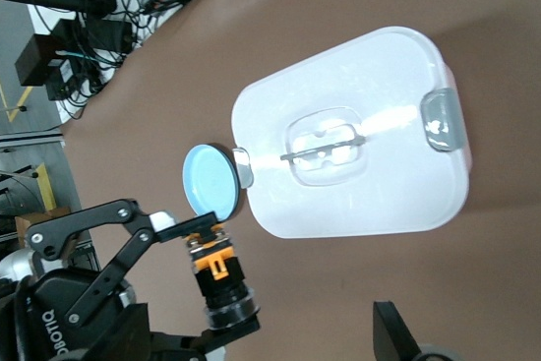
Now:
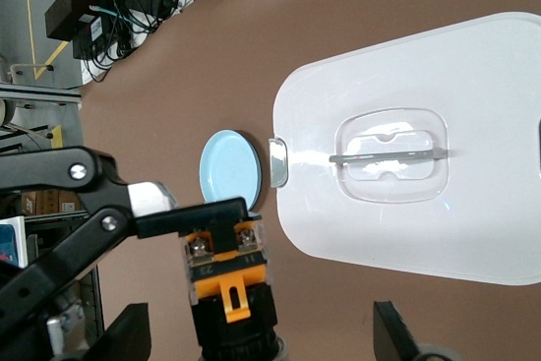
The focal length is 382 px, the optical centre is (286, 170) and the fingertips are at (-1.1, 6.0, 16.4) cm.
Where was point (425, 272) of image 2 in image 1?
[365, 234]
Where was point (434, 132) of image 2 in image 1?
[353, 124]
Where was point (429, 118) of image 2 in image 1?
[348, 114]
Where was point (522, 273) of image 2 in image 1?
[428, 220]
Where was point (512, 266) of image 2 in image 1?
[421, 216]
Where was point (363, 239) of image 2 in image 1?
[318, 216]
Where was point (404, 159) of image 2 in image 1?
[336, 149]
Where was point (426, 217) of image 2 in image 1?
[359, 191]
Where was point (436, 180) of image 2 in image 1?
[361, 161]
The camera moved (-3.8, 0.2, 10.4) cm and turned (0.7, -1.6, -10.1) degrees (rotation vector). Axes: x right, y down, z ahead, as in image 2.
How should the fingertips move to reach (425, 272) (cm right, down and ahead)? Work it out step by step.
Same point in image 1: (365, 234)
Lens distortion: small
Without the rotation = (365, 234) rotated by (-0.7, 1.6, 10.1) degrees = (363, 253)
Disparity in x = 363 - 425 = -62 px
Pixels from centre = 363 - 286 = 77 px
Depth = (focal length × move right - pixels from centre × move ahead) / disparity = (382 × (-3.8) - 77 × 10.4) / (-62) = (-1451.6 - 800.8) / (-62) = -2252.4 / (-62) = 36.3 cm
Right of the camera = (x - centre x) × depth / focal length = (425 - 286) × 36.3 / 382 = 13.2 cm
Down from the camera = (y - centre y) × depth / focal length = (272 - 170) × 36.3 / 382 = 9.7 cm
Offset = (right, down, depth) - fingertips = (13.2, 9.7, 36.3) - (-1.1, 6.0, 16.4) = (14.3, 3.7, 19.9) cm
Would closing now pinch that exact spot? no
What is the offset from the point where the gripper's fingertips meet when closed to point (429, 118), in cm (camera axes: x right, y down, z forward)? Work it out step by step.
Same point in image 1: (348, 114)
Lens distortion: small
Without the rotation = (348, 114) rotated by (-0.7, 1.6, 10.1) degrees = (367, 131)
Disparity in x = 367 - 429 = -62 px
Pixels from centre = 367 - 286 = 81 px
Depth = (focal length × move right - pixels from centre × move ahead) / disparity = (382 × (-3.8) - 81 × 10.4) / (-62) = (-1451.6 - 842.4) / (-62) = -2294 / (-62) = 37.0 cm
Right of the camera = (x - centre x) × depth / focal length = (429 - 286) × 37.0 / 382 = 13.9 cm
Down from the camera = (y - centre y) × depth / focal length = (118 - 170) × 37.0 / 382 = -5.0 cm
Offset = (right, down, depth) - fingertips = (13.9, -5.0, 37.0) - (-1.1, 6.0, 16.4) = (15.0, -11.0, 20.6) cm
Would closing now pinch that exact spot? no
